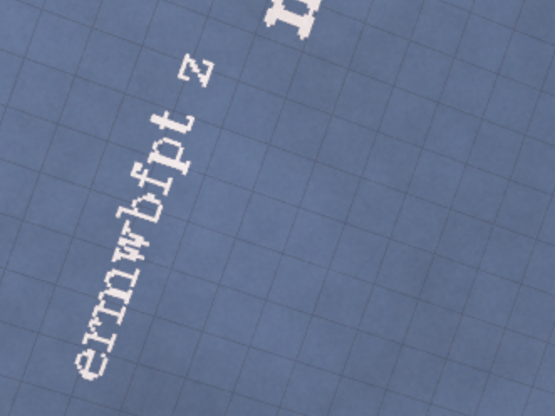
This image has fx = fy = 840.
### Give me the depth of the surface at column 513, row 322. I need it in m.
0.184m.

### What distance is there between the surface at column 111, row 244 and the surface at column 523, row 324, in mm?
91mm.

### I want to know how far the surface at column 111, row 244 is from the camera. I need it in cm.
18.0cm.

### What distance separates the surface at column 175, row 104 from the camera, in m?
0.178m.

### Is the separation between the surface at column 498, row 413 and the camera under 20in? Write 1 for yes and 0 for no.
1

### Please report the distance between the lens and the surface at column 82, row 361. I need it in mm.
182mm.

